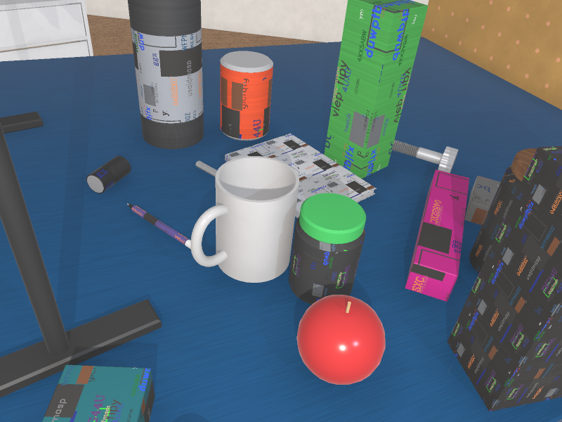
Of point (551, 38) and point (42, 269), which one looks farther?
point (551, 38)

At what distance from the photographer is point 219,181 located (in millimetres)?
444

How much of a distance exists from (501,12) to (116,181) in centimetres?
84.6

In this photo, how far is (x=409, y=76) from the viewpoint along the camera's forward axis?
1.916ft

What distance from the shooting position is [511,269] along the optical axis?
0.336 m

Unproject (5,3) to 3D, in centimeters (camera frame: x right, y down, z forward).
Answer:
(-94.5, -71.2, 160.9)

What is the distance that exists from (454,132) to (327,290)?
0.465 meters

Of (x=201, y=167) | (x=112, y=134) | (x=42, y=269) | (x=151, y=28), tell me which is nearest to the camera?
(x=42, y=269)

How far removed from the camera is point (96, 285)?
44.7cm

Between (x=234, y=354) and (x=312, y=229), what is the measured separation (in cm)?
12.5

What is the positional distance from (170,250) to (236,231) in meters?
0.101

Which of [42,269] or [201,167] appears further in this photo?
[201,167]

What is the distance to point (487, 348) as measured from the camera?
1.212ft

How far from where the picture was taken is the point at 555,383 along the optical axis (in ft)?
1.213

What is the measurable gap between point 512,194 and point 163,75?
0.425 metres

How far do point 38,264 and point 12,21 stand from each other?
1661mm

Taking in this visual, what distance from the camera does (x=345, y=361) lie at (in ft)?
1.133

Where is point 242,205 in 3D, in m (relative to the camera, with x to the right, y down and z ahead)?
(-0.033, -0.005, 0.410)

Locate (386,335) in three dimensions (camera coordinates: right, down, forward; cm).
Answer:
(9.6, 11.3, 42.7)

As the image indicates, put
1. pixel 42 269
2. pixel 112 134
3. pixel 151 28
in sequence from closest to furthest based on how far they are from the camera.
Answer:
pixel 42 269 → pixel 151 28 → pixel 112 134

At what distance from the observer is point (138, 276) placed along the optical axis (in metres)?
0.461

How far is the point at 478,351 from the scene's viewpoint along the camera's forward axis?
38.1 cm
